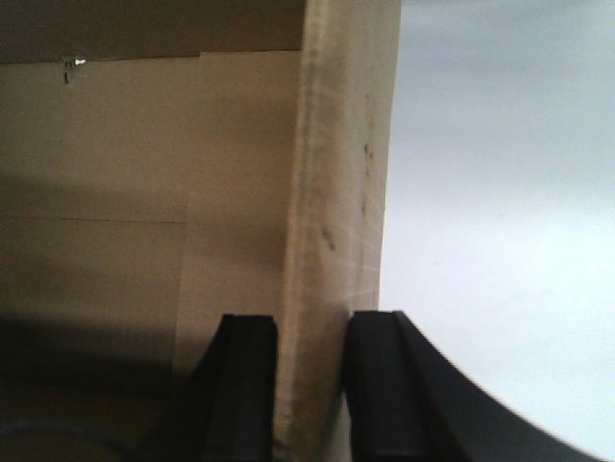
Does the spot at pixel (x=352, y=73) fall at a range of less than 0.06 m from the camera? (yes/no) no
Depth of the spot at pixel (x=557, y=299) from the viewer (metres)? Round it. Around 0.41 m.
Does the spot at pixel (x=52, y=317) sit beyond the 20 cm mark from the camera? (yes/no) yes
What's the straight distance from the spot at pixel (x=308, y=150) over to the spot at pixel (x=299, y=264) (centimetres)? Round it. ~2 cm
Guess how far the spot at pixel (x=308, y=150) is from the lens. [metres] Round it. Maybe 0.08 m.
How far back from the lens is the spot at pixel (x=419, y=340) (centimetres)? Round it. Close to 10 cm.
